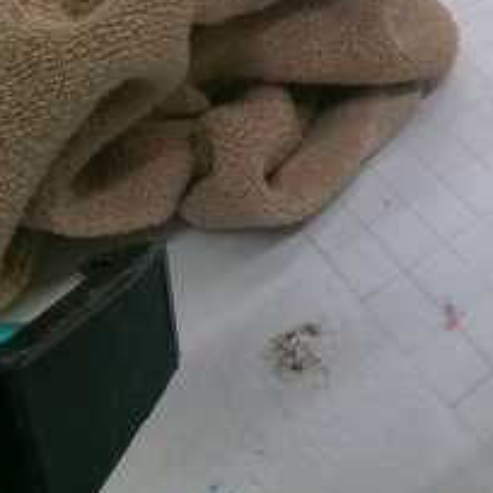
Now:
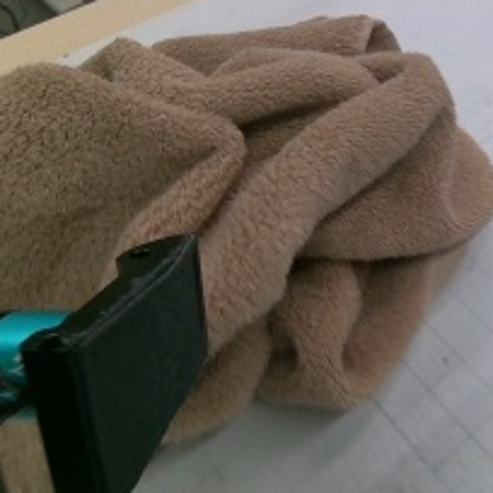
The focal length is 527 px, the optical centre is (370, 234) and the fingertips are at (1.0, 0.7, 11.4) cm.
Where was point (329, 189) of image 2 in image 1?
out of view
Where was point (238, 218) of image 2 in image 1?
out of view
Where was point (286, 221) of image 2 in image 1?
out of view
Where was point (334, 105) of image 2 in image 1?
out of view
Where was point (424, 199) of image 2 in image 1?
[365, 20]
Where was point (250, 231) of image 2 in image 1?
out of view
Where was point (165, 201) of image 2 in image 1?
out of view
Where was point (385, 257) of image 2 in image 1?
[322, 80]
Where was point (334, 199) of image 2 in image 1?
out of view
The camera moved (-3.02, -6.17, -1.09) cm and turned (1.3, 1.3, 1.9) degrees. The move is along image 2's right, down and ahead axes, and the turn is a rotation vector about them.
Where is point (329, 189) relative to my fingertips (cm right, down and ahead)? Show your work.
Same point in image 1: out of view, so can't triangulate
Estimated depth ≈ 17.4 cm
Right of the camera = (x - centre x) · depth / focal length = (329 - 370) · 17.4 / 527 = -1.4 cm
Down from the camera = (y - centre y) · depth / focal length = (189 - 234) · 17.4 / 527 = -1.5 cm
From the fingertips = (right, down, depth) - fingertips = (-1.4, -1.5, 17.4) - (1.0, 0.7, 11.4) = (-2.4, -2.2, 6.0) cm
Between the fingers? no
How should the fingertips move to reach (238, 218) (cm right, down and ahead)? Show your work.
Same point in image 1: out of view, so can't triangulate
Estimated depth ≈ 16.0 cm
Right of the camera = (x - centre x) · depth / focal length = (238 - 370) · 16.0 / 527 = -4.0 cm
Down from the camera = (y - centre y) · depth / focal length = (218 - 234) · 16.0 / 527 = -0.5 cm
From the fingertips = (right, down, depth) - fingertips = (-4.0, -0.5, 16.0) - (1.0, 0.7, 11.4) = (-5.0, -1.2, 4.6) cm
Between the fingers? no
